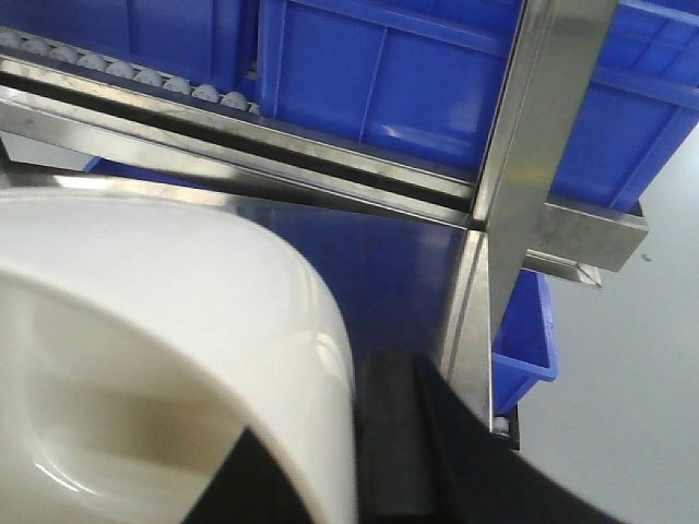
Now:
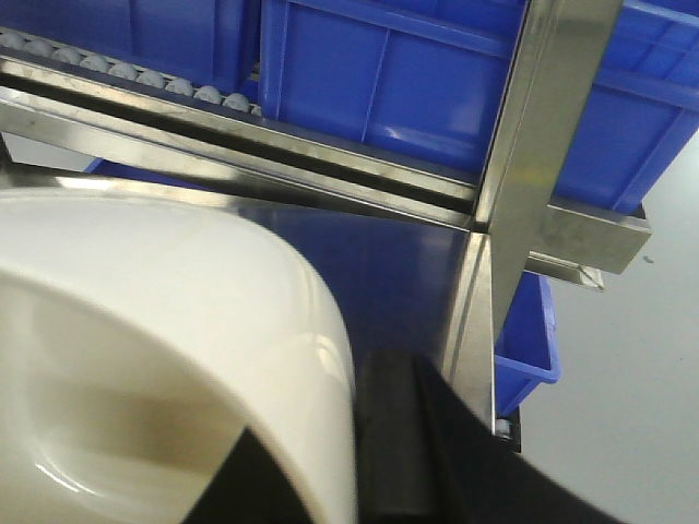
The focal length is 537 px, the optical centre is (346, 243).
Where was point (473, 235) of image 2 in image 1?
[471, 233]
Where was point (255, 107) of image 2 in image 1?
[252, 106]
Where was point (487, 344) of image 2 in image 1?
[485, 342]
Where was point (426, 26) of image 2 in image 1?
[424, 24]
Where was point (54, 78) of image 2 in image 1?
[51, 76]
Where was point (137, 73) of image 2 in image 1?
[134, 72]
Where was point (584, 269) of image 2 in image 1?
[582, 266]
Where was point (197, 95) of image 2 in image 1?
[194, 94]
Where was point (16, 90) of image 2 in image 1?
[14, 88]
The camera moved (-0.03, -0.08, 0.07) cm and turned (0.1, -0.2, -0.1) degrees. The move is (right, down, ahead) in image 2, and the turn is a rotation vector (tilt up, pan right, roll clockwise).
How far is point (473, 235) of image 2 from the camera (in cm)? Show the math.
Same point in image 1: (471, 233)
Lens distortion: small
Without the rotation = (471, 233) rotated by (-0.1, 0.2, 0.1) degrees = (473, 234)
Disparity in y = 234 − 235 = -1 px, too small to triangulate
Depth ≈ 54.3 cm
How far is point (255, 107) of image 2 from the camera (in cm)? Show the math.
Same point in image 1: (252, 106)
Lens distortion: small
Without the rotation = (252, 106) rotated by (-0.1, 0.2, 0.1) degrees = (254, 107)
Disparity in x = 254 − 255 = -1 px, too small to triangulate
Depth ≈ 62.4 cm
